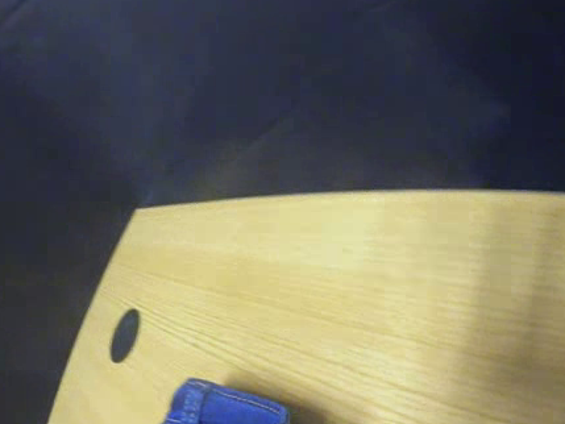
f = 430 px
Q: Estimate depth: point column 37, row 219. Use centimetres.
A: About 39.9 centimetres from the camera.
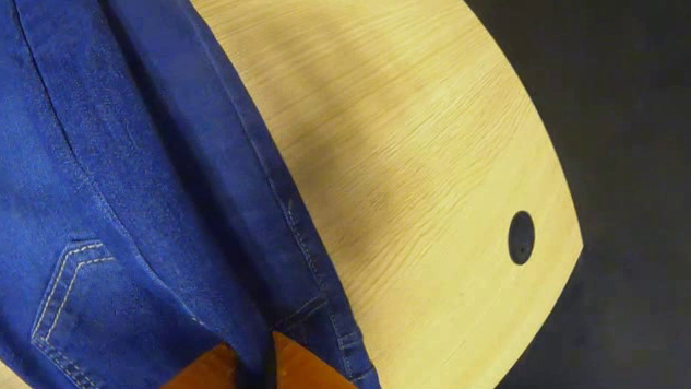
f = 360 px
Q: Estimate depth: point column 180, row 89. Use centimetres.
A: About 13.9 centimetres from the camera.
